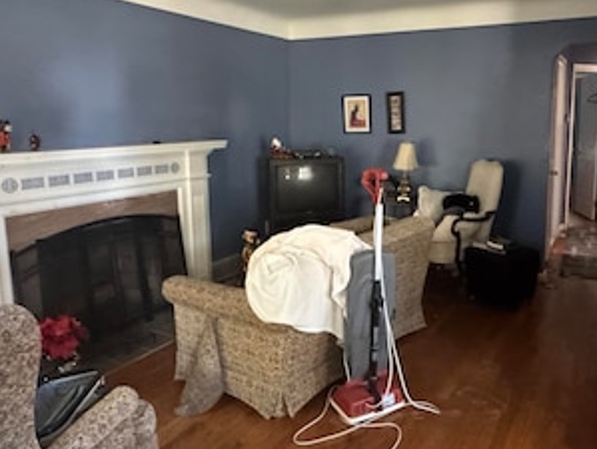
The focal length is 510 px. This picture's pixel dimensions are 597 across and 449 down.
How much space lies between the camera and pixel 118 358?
340 centimetres

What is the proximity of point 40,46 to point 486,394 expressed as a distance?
3220mm

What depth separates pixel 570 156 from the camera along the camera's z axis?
5823 mm

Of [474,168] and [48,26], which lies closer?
[48,26]

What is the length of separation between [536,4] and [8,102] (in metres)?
3.86

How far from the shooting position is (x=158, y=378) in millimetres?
3097

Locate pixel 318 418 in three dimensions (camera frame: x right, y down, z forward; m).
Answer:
(0.13, 0.94, 2.55)

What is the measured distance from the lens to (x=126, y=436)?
163 centimetres

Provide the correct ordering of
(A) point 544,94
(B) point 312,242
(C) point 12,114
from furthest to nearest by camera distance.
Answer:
(A) point 544,94 > (C) point 12,114 > (B) point 312,242

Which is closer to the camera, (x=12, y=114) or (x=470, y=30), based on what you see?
(x=12, y=114)

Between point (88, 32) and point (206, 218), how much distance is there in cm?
155

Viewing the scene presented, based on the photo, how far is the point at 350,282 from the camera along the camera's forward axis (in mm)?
2332

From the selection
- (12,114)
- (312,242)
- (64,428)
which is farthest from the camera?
(12,114)

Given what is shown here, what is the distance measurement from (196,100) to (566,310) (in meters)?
3.38

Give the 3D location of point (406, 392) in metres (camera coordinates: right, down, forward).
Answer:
(0.59, 0.87, 2.65)

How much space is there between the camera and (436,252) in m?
4.26

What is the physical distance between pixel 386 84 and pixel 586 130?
386cm

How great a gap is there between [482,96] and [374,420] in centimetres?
309

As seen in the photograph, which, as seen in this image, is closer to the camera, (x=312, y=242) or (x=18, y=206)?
(x=312, y=242)

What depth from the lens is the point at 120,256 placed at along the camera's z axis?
3.71m

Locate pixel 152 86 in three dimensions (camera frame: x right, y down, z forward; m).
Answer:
(-1.03, -1.04, 3.93)

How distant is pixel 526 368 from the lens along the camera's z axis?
111 inches

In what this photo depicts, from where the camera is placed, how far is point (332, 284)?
7.61 feet
